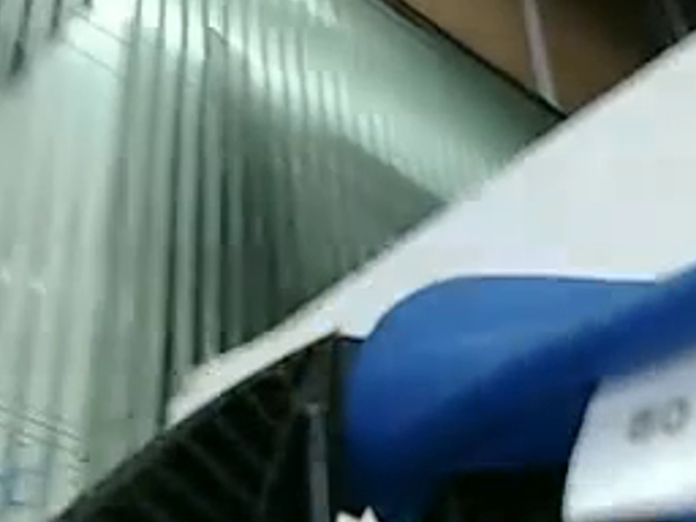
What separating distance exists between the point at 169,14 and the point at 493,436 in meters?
1.179

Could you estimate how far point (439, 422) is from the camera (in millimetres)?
116

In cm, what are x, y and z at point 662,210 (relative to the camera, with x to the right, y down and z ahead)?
(14.0, -2.2, 53.9)

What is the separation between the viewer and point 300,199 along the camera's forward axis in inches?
48.60

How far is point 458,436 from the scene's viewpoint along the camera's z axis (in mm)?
115

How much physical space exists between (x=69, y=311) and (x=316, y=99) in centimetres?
45.9

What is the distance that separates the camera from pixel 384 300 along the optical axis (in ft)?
2.176

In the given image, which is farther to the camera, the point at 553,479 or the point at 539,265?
the point at 539,265

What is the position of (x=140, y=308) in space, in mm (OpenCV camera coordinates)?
(-170, 39, 1029)

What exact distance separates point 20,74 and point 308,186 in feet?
1.022

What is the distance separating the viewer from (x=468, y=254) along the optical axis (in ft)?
2.046

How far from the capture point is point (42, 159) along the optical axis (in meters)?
1.046

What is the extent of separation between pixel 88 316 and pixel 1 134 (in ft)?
0.567

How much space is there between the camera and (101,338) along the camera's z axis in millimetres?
990

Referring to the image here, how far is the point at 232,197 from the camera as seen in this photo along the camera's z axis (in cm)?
117.0

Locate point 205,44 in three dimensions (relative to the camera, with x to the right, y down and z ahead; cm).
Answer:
(-14.6, -22.2, 126.2)

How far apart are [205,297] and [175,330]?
2.05 inches

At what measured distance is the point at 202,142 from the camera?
3.880ft

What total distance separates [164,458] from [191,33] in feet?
3.865
